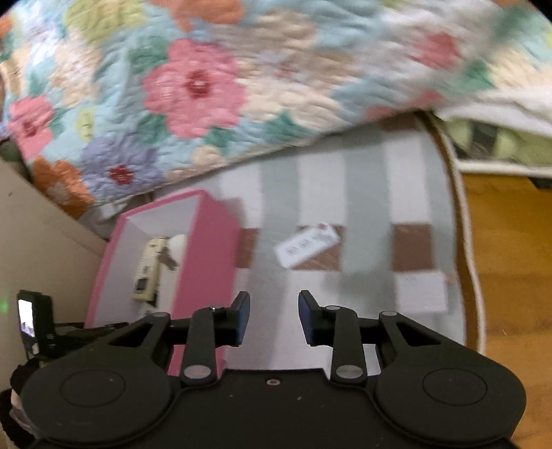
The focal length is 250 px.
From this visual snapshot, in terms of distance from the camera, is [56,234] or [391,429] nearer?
[391,429]

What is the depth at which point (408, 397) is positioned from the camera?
4.4 centimetres

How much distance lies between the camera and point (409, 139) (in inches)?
12.12

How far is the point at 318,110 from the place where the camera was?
0.840 ft

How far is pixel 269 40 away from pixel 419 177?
0.834ft

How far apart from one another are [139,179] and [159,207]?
0.205 feet

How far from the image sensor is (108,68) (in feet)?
0.81

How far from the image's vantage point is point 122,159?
13.43 inches

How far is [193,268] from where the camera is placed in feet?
0.96

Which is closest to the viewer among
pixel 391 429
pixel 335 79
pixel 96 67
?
pixel 391 429

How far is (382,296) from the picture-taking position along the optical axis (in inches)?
10.91

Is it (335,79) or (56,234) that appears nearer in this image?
(335,79)

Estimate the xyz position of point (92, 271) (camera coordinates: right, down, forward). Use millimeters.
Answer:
(-335, 59, 395)

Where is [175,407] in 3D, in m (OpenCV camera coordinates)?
(-0.021, 0.036, 0.044)

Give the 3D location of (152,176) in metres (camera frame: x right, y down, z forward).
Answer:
(-0.193, -0.102, 0.378)

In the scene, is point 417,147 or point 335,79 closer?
point 335,79

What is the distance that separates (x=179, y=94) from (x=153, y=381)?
0.36 meters

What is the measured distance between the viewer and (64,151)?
310 millimetres

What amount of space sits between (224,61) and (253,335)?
0.35 m

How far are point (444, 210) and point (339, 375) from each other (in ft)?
1.04

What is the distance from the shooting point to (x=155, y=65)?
27.4cm

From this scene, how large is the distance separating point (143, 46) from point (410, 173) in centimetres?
41.3

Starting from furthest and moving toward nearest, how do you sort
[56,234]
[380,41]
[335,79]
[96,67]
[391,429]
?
[56,234], [96,67], [335,79], [380,41], [391,429]
